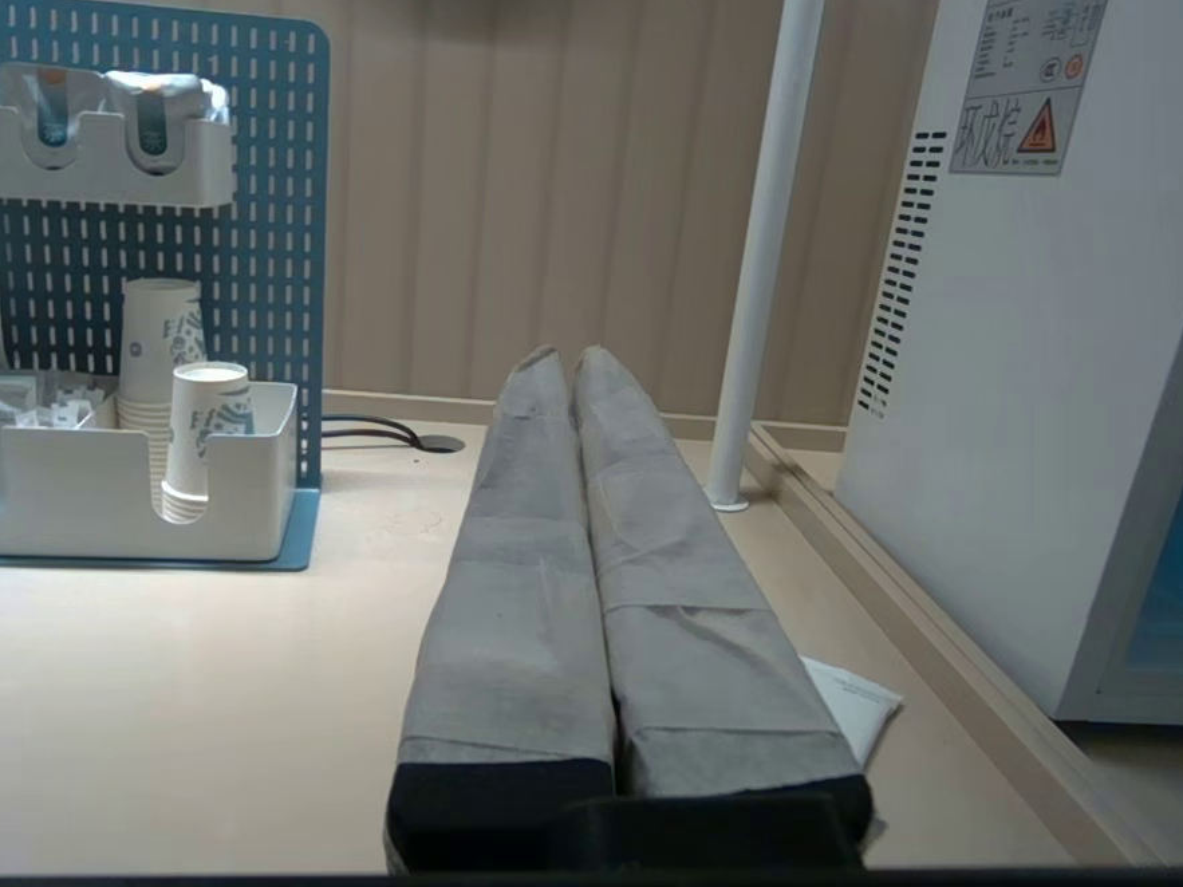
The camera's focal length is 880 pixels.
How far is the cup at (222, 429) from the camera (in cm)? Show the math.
True span ≈ 5.5 cm
Edge pixels: (171, 426), (251, 432)
Span in the image = √((251 - 171)² + (432 - 426)²) = 80 px
Depth = focal length · true span / span in the image = 880 · 5.5 / 80 = 60.5 cm
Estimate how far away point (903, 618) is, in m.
0.629
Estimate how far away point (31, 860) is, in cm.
38.1
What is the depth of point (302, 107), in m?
0.694
